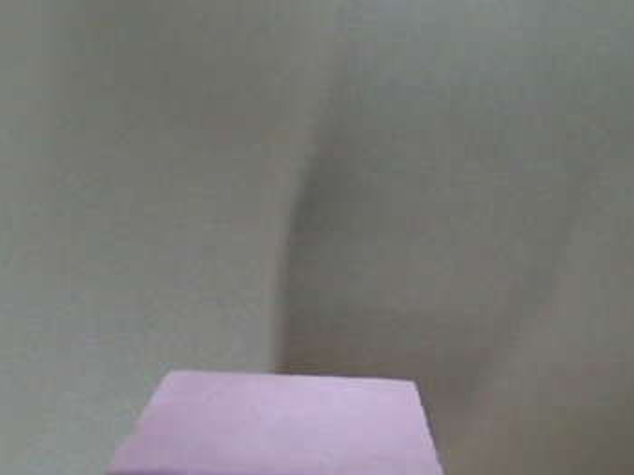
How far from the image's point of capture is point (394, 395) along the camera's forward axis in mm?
166

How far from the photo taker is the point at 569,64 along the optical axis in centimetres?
23.1

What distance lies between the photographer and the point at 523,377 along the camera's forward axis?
23.2 cm

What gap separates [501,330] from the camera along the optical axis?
232mm

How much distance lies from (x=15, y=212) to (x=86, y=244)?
0.087 ft

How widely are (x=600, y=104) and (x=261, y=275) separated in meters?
0.123

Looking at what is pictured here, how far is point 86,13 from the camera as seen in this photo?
23.9 cm

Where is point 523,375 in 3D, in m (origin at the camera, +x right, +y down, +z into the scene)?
(0.069, 0.046, 0.232)

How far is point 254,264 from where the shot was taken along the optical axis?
23.6cm

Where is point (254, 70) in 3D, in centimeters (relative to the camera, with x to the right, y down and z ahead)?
(-2.0, -5.4, 23.6)

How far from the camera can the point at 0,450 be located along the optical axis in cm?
24.1

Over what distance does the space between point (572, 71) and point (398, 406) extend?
133mm

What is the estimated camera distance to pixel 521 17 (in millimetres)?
232

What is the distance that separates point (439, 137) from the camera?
0.765ft

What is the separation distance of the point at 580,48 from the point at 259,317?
0.446ft

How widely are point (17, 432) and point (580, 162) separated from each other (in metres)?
0.211

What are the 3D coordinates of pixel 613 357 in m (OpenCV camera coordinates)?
(0.098, 0.040, 0.230)

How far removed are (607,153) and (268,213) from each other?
0.112m
